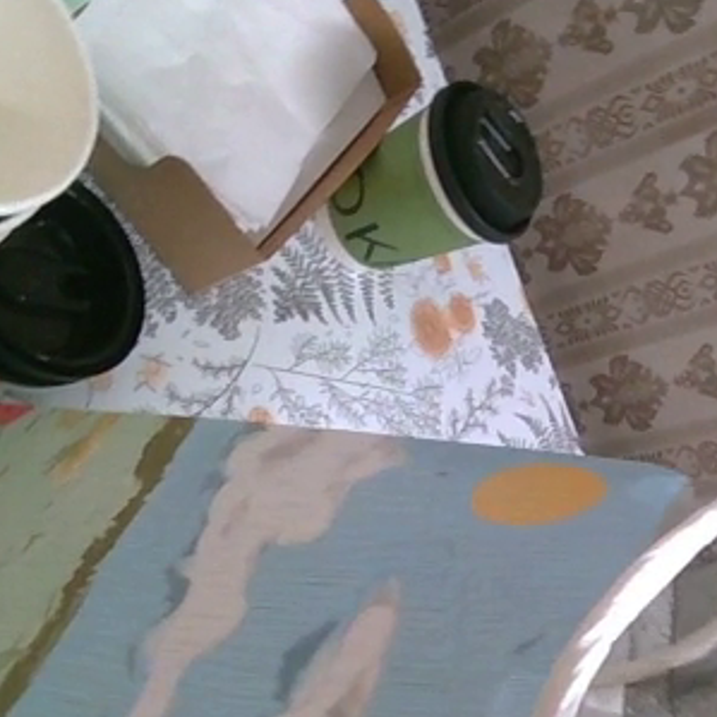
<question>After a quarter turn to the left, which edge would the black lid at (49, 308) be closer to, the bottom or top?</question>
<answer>bottom</answer>
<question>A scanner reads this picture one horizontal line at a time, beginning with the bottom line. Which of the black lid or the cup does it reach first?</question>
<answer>the black lid</answer>
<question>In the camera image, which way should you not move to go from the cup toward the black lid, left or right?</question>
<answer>right</answer>
